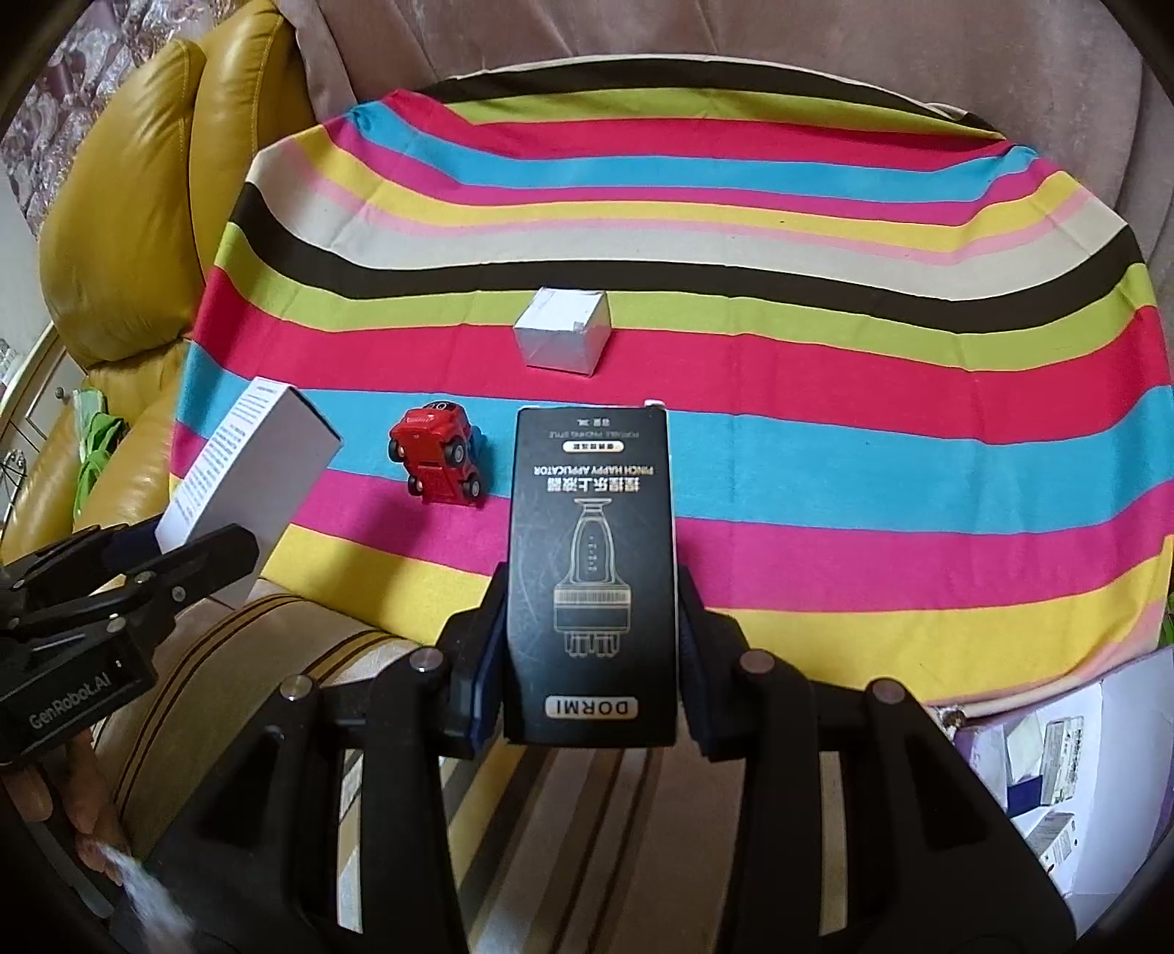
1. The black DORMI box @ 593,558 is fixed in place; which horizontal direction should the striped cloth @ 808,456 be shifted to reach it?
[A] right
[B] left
[B] left
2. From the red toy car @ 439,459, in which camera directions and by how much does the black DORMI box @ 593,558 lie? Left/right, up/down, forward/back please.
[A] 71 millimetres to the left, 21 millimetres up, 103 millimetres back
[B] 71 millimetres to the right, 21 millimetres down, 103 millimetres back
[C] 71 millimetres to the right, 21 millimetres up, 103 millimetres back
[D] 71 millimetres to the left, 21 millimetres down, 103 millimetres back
[B] 71 millimetres to the right, 21 millimetres down, 103 millimetres back
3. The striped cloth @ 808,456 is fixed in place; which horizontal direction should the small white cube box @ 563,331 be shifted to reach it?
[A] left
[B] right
[B] right
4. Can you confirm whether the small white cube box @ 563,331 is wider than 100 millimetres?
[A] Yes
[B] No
[B] No
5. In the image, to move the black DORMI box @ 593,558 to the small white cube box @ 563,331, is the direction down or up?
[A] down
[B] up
[B] up
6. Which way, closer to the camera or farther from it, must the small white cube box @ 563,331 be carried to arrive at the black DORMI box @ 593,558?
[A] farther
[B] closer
[B] closer
